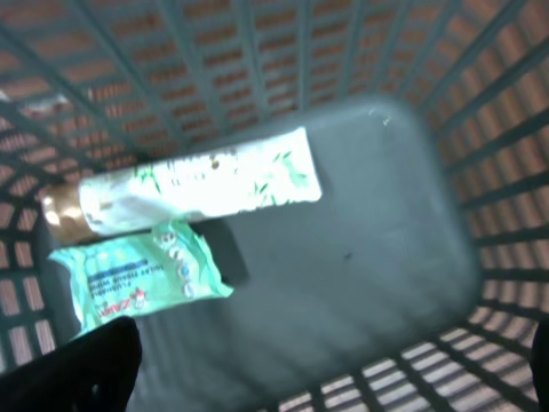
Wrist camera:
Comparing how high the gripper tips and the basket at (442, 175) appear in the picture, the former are lower.
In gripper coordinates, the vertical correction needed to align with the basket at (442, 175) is 5.4 cm down.
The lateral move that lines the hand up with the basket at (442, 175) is 10.4 cm to the right.
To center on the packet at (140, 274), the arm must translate left.
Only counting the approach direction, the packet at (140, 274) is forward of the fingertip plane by 16.8 cm.
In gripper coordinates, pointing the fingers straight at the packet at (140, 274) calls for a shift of 15.0 cm to the left and 10.4 cm down.
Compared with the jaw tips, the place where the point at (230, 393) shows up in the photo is lower.
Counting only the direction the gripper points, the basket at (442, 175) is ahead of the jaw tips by 25.5 cm.
